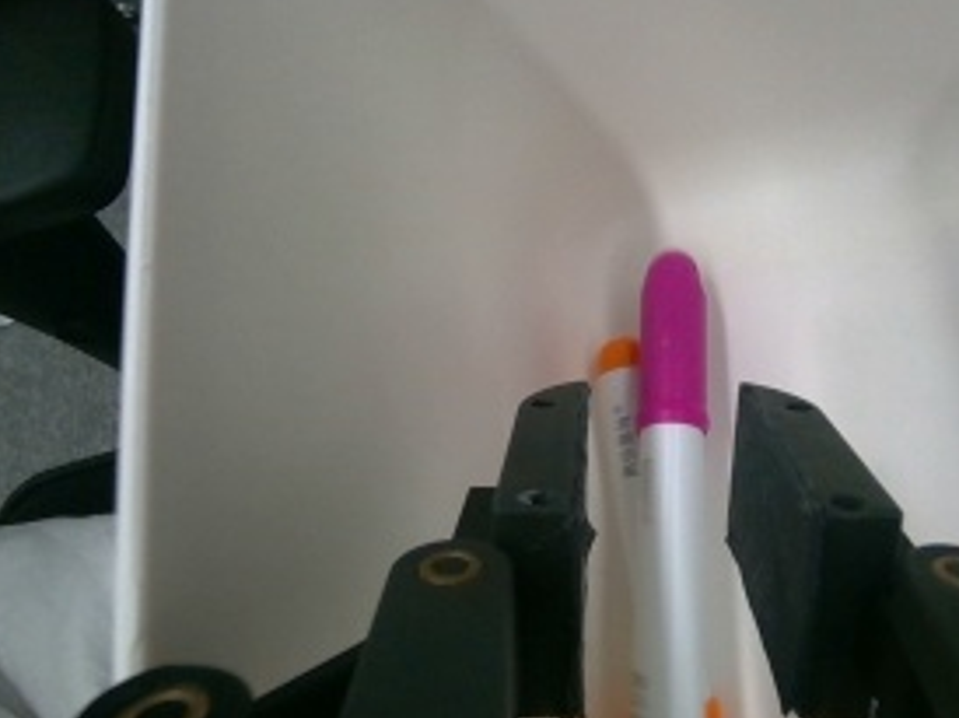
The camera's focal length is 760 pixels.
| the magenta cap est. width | 0.015 m |
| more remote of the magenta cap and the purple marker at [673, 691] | the magenta cap |
